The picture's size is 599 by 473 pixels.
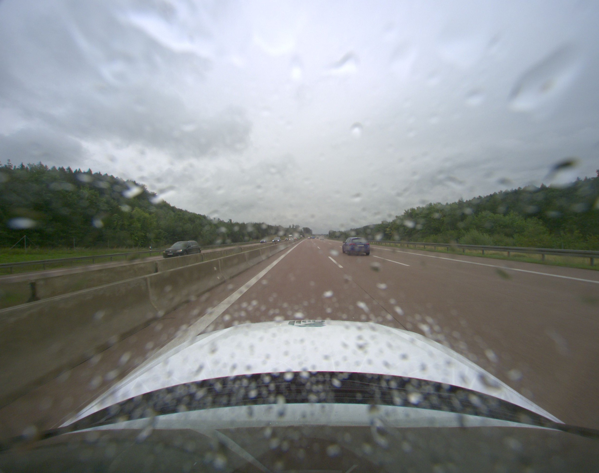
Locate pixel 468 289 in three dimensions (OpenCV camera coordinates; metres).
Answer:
(4.63, 1.50, 6.31)

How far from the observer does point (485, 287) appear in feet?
21.1

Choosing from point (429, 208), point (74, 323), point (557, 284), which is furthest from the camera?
point (429, 208)

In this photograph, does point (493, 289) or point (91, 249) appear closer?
point (493, 289)

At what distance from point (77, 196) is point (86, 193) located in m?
1.65

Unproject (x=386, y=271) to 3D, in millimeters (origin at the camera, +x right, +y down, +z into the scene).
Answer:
(3479, 1507, 9436)

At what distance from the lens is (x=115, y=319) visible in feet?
11.6

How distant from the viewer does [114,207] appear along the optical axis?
42.8 metres

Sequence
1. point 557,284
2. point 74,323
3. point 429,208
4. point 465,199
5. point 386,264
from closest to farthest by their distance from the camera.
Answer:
point 74,323
point 557,284
point 386,264
point 465,199
point 429,208

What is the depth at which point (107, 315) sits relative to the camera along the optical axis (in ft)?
11.0

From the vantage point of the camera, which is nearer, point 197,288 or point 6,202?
point 197,288

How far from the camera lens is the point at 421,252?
19922 millimetres

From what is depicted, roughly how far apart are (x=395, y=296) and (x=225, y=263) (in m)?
6.01

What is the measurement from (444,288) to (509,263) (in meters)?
8.33

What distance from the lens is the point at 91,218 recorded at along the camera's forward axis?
36929 mm

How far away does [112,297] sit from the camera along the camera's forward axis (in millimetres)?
3549

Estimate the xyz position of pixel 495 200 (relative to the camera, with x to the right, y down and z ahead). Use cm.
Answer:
(5105, -917, 5975)

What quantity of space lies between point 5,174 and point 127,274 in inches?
1439

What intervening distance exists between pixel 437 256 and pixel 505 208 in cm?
5753

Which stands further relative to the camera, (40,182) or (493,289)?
(40,182)

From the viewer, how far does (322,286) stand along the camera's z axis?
6.74 metres

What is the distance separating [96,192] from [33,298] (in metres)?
45.8

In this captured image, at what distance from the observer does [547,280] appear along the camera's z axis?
734 cm
